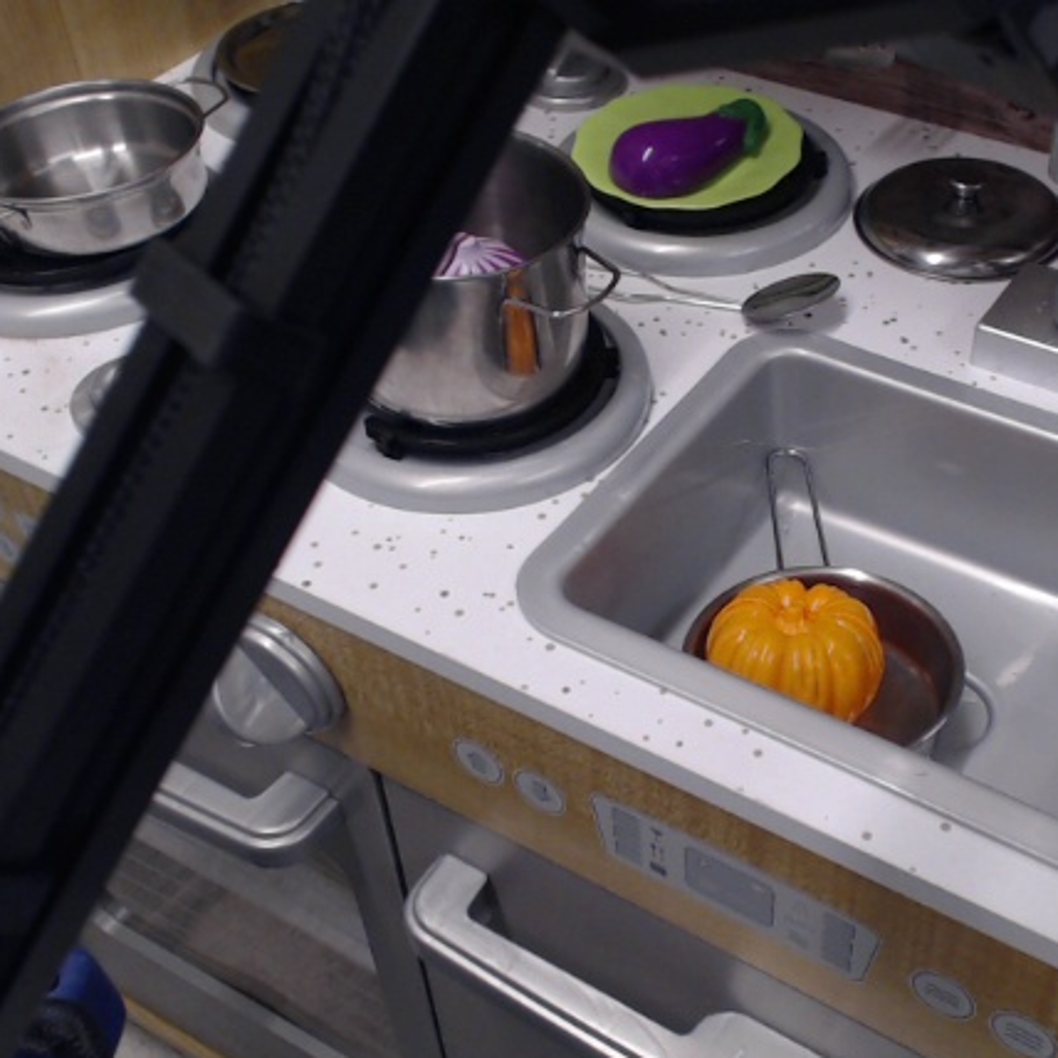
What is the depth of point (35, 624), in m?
0.178
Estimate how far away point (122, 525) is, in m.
0.173
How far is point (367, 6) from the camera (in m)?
0.166
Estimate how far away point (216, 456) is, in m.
0.171
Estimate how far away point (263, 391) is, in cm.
17.1
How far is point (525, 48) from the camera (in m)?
0.174
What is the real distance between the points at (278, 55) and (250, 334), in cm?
3.3
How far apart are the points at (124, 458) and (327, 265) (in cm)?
3.3
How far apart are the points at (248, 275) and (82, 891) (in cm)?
8.1
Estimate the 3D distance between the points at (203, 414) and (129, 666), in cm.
3.2
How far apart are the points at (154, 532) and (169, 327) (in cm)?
2.4
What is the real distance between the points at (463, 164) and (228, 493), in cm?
4.7
